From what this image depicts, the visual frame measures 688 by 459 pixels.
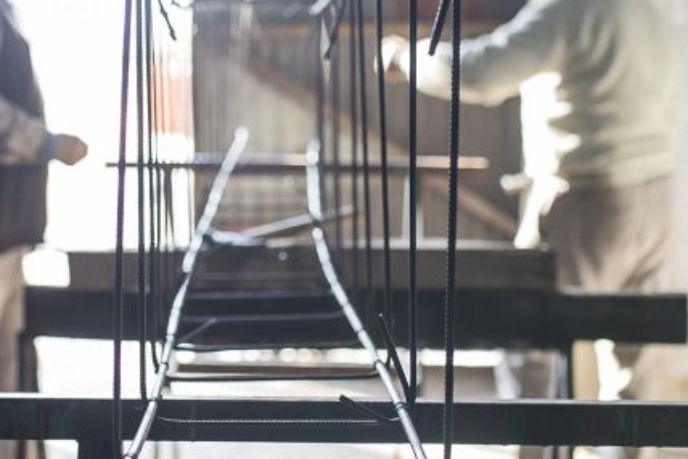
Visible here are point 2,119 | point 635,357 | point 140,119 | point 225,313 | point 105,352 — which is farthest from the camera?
point 105,352

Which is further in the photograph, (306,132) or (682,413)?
(306,132)

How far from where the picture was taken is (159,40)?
2.18 metres

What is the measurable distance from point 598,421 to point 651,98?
2107 mm

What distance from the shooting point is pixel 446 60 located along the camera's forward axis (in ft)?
11.5

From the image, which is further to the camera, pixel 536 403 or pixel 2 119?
pixel 2 119

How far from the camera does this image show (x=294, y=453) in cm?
425

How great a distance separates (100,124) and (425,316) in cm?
847

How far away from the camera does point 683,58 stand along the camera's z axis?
4.26 meters

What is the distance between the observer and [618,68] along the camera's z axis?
3.40 m

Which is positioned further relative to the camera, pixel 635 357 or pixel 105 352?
pixel 105 352

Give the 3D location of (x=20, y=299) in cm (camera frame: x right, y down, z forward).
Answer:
(-76, 16, 301)

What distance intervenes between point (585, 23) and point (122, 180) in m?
2.32

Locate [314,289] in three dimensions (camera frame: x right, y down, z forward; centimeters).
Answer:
(-5, 11, 230)

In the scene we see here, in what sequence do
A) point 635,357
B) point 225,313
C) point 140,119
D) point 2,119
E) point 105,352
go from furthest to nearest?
point 105,352 > point 635,357 > point 2,119 > point 225,313 > point 140,119

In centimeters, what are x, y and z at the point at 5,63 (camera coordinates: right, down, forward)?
(-78, -38, 290)

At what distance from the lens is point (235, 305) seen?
215 cm

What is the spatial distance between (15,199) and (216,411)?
162 cm

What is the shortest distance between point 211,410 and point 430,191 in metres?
4.52

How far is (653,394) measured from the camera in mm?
4232

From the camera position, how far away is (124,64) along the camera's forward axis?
1.27m

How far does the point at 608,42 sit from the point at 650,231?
0.54m

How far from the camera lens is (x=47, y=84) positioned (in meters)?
11.0
